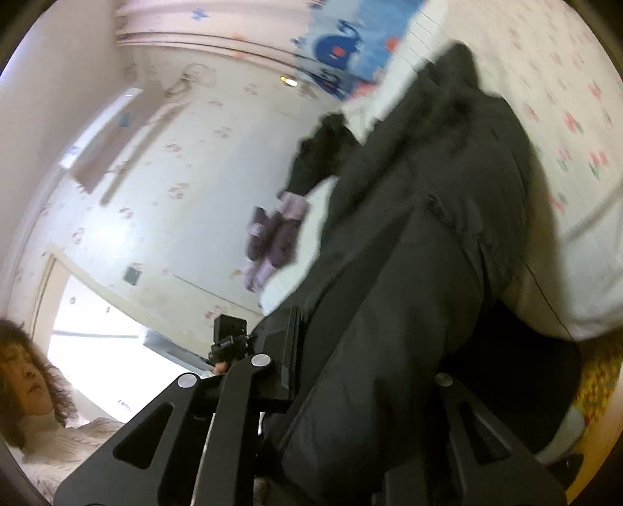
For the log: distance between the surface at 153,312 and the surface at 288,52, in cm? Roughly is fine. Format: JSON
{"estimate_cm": 156}
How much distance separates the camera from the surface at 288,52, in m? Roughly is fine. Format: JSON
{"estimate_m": 0.99}
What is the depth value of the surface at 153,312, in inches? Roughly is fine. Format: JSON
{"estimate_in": 39}
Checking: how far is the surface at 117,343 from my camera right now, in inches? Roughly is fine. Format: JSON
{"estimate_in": 87}
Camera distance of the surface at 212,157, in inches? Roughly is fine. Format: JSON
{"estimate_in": 53}
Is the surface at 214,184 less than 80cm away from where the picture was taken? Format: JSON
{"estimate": false}
